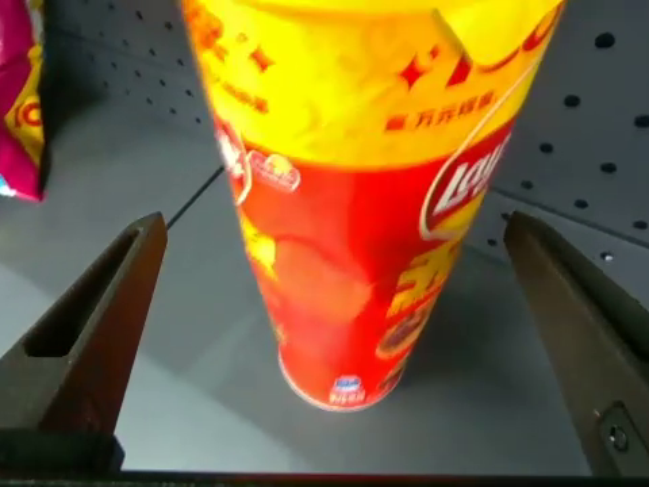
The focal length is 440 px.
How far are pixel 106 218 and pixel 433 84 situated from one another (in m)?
0.277

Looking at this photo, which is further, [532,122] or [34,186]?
[34,186]

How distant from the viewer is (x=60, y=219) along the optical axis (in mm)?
287

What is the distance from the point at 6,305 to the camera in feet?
0.817

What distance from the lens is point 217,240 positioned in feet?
0.910

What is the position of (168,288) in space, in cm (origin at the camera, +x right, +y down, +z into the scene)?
(-9.3, 2.7, 25.7)

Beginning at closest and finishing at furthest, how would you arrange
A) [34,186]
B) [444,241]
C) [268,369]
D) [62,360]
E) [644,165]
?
[62,360]
[444,241]
[644,165]
[268,369]
[34,186]

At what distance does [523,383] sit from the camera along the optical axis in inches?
8.97

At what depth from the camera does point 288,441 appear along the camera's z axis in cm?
20.9

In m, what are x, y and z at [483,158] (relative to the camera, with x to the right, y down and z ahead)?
(0.030, -0.016, 0.085)

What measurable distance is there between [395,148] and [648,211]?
0.183 m

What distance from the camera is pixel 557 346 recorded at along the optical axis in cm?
9.9

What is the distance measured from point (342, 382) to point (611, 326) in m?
0.113

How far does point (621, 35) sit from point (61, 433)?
20.1 centimetres

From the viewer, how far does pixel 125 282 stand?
91 millimetres

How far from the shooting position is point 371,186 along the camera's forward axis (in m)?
0.079

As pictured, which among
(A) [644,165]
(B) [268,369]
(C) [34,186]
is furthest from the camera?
(C) [34,186]

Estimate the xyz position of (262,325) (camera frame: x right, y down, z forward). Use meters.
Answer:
(-0.034, 0.046, 0.244)

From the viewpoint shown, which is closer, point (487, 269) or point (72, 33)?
point (487, 269)

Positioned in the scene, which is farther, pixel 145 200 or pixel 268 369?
pixel 145 200

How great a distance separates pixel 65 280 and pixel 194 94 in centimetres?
15.0

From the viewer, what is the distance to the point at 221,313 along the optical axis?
248 millimetres

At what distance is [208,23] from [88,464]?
0.067 metres
